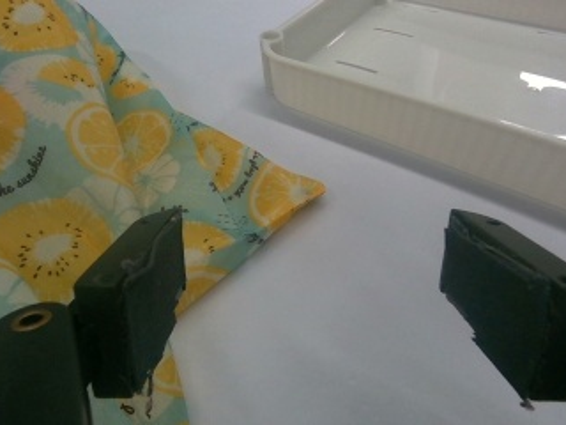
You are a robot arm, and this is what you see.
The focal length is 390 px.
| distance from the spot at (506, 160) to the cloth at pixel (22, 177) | 22.1 cm |
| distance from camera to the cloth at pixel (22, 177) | 15.5 cm |
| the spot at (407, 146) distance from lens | 22.2 cm |
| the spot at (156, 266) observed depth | 7.8 cm |
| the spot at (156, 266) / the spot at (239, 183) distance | 13.3 cm |
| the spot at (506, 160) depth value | 19.1 cm |
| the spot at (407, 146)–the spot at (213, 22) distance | 24.0 cm |
